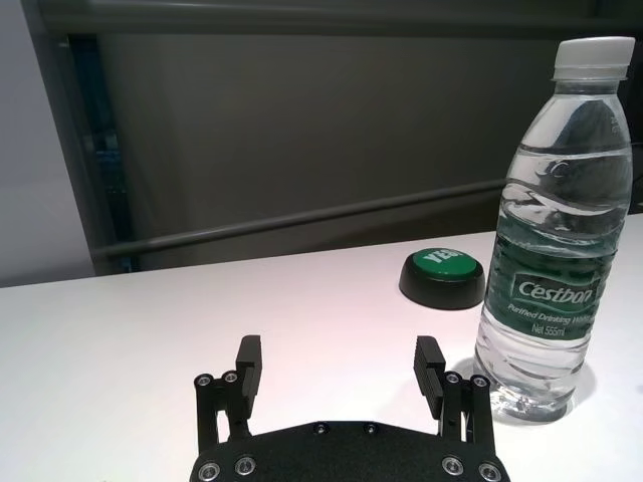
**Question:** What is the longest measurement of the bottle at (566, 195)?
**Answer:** 226 mm.

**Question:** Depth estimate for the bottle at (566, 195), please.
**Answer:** 205 mm.

